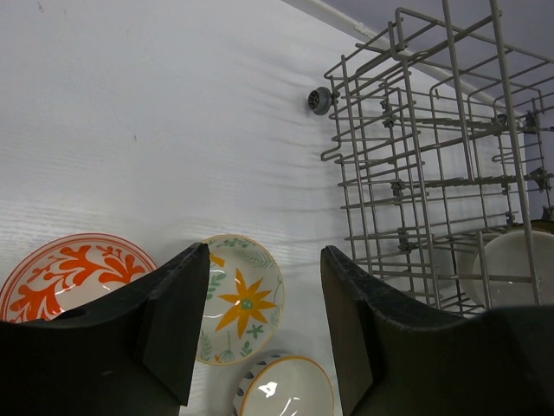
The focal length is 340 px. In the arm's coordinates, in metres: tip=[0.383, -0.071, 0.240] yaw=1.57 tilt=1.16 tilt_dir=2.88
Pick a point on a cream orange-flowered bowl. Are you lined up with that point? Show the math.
Cream orange-flowered bowl: at (75, 269)
Where the gripper would land if lowered vertically: (162, 267)
Gap right in the image ≈ -0.076 m
Gap up in the image ≈ -0.003 m
Image right, in the arm's axes = (cos(yaw), sin(yaw)) = (cos(1.57), sin(1.57)) = (0.001, 1.000)
Image up, in the arm's axes = (-sin(yaw), cos(yaw)) = (-1.000, 0.001)
Move = gap right × image right + gap up × image up = -0.076 × (0.001, 1.000) + (-0.003) × (-1.000, 0.001) = (0.003, -0.076) m
Target = tip + move = (0.383, -0.071) + (0.003, -0.076) = (0.386, -0.147) m
Distance to move = √(0.003² + (-0.076)²) = 0.076 m
Lined up (within 0.02 m)? 0.076 ≥ 0.02, so no
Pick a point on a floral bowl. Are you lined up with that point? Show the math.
Floral bowl: at (245, 299)
Where the gripper would land if lowered vertically: (162, 267)
Gap right in the image ≈ 0.088 m
Gap up in the image ≈ -0.033 m
Image right, in the arm's axes = (cos(yaw), sin(yaw)) = (cos(1.57), sin(1.57)) = (0.001, 1.000)
Image up, in the arm's axes = (-sin(yaw), cos(yaw)) = (-1.000, 0.001)
Move = gap right × image right + gap up × image up = 0.088 × (0.001, 1.000) + (-0.033) × (-1.000, 0.001) = (0.033, 0.088) m
Target = tip + move = (0.383, -0.071) + (0.033, 0.088) = (0.416, 0.017) m
Distance to move = √(0.033² + 0.088²) = 0.094 m
Lined up (within 0.02 m)? 0.094 ≥ 0.02, so no
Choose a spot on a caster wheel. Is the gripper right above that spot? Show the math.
Caster wheel: at (320, 99)
Where the gripper would land if lowered vertically: (162, 267)
Gap right in the image ≈ 0.176 m
Gap up in the image ≈ 0.214 m
Image right, in the arm's axes = (cos(yaw), sin(yaw)) = (cos(1.57), sin(1.57)) = (0.001, 1.000)
Image up, in the arm's axes = (-sin(yaw), cos(yaw)) = (-1.000, 0.001)
Move = gap right × image right + gap up × image up = 0.176 × (0.001, 1.000) + 0.214 × (-1.000, 0.001) = (-0.214, 0.176) m
Target = tip + move = (0.383, -0.071) + (-0.214, 0.176) = (0.169, 0.105) m
Distance to move = √((-0.214)² + 0.176²) = 0.277 m
Lined up (within 0.02 m)? 0.277 ≥ 0.02, so no
